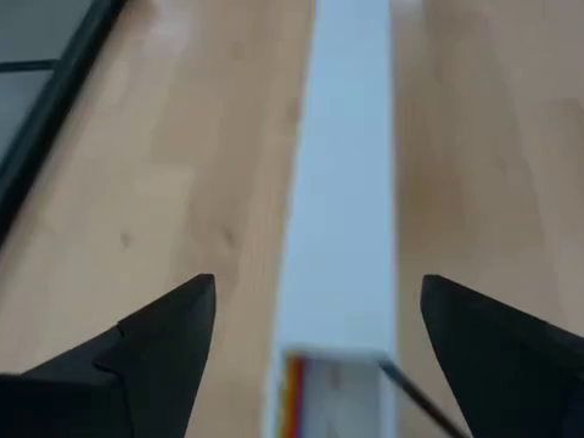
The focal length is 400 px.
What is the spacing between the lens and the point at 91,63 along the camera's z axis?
13.51 inches

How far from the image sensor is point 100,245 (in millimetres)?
250

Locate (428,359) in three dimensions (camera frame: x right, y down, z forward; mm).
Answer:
(67, 69, 191)

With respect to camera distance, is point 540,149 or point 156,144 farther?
point 156,144

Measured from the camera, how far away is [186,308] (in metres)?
0.08

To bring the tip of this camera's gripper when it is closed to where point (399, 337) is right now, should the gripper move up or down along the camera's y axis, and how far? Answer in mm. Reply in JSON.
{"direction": "down", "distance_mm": 39}

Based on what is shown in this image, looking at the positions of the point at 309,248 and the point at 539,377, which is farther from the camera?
the point at 309,248

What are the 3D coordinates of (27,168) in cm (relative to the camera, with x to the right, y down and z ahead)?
(-19.1, -3.6, 28.0)

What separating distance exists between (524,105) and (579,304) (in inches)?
5.37

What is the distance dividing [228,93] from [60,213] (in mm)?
149

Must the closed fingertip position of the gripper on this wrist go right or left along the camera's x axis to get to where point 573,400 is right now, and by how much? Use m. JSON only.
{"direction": "right", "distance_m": 0.033}

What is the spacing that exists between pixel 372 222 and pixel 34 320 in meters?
0.20

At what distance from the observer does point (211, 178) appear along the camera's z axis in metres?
0.27

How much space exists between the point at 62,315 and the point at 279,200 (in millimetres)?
146

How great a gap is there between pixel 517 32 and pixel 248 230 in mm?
252

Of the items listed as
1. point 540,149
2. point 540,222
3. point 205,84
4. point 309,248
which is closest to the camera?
point 309,248

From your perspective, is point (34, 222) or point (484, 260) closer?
point (484, 260)

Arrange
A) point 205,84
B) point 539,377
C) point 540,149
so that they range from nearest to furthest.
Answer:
1. point 539,377
2. point 540,149
3. point 205,84

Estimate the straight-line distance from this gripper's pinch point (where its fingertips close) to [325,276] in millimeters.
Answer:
52

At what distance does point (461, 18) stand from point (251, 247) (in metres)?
0.25

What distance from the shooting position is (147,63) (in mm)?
338

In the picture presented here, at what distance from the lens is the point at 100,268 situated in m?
0.24

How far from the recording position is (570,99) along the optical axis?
25.9cm

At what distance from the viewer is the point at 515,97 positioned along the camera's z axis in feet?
0.87

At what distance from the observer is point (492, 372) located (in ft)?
0.26

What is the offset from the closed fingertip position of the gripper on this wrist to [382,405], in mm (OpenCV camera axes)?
(33, 67, 74)

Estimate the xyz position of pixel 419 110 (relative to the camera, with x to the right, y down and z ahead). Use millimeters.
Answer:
(87, -75, 272)
